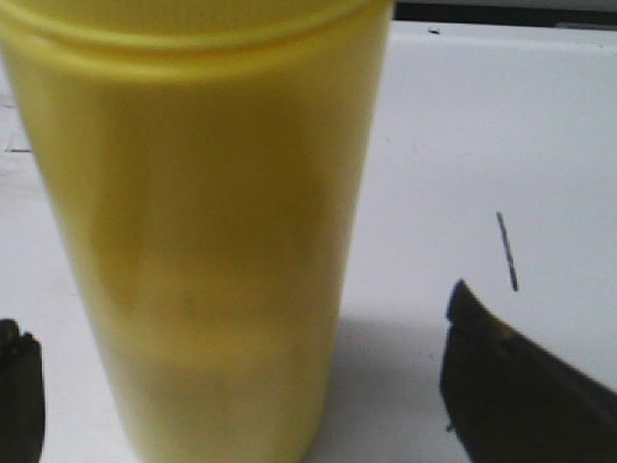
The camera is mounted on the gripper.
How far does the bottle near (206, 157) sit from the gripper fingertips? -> Roughly 4.8 cm.
